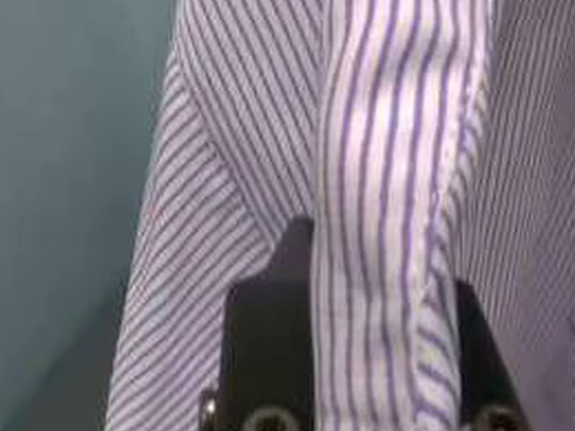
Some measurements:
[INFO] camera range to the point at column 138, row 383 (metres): 0.162
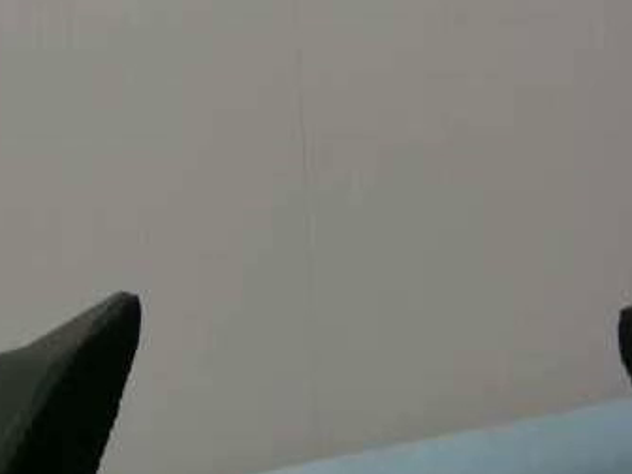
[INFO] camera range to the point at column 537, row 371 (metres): 0.686
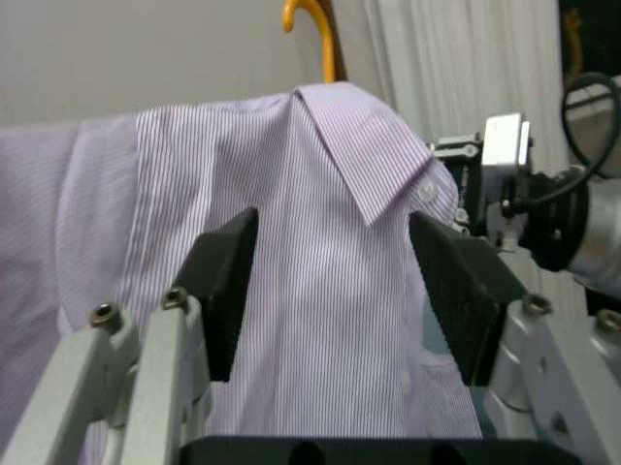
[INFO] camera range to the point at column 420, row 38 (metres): 1.132
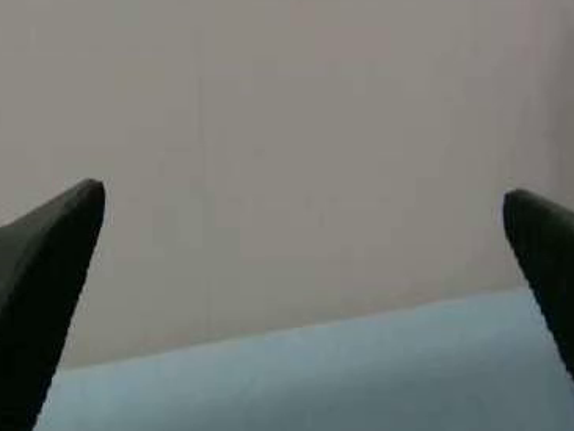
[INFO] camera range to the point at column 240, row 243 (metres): 0.603
